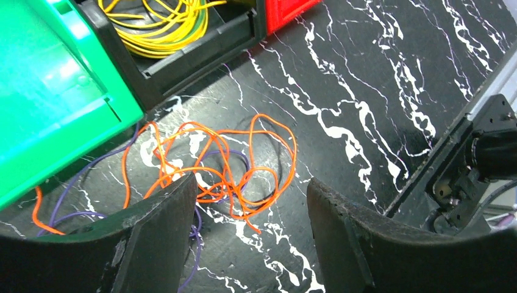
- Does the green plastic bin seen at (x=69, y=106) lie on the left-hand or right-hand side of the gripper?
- Pretty sure it's left.
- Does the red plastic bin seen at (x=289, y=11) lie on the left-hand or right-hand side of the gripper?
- Pretty sure it's right.
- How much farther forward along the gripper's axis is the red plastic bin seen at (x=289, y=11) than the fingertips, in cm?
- That'd be 15.2 centimetres.
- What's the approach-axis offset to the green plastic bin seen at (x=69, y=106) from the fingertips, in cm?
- Looks like 3.8 centimetres.
